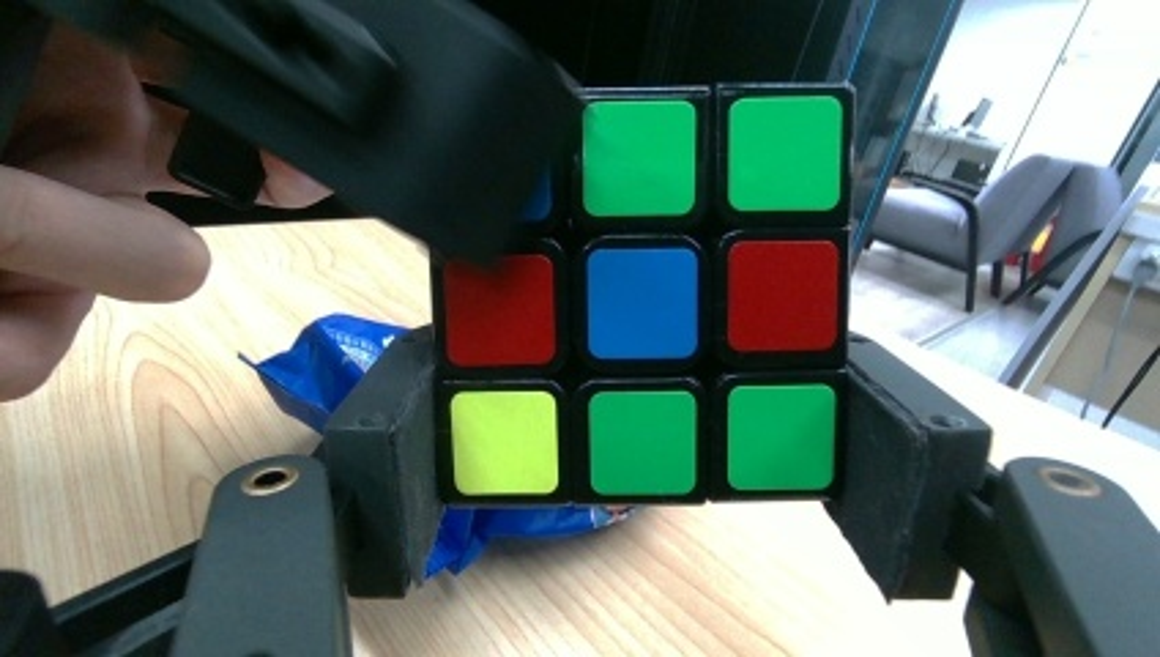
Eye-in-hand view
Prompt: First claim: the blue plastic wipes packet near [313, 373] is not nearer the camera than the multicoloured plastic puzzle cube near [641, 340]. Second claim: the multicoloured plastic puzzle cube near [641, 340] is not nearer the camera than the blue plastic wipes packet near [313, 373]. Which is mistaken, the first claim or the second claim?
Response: the second claim

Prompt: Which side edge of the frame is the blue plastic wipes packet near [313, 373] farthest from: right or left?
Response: right

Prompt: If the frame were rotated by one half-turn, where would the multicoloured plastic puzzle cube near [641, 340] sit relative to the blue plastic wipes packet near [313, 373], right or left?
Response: left

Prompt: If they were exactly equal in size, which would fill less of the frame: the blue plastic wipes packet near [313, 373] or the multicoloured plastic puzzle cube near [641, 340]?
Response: the blue plastic wipes packet

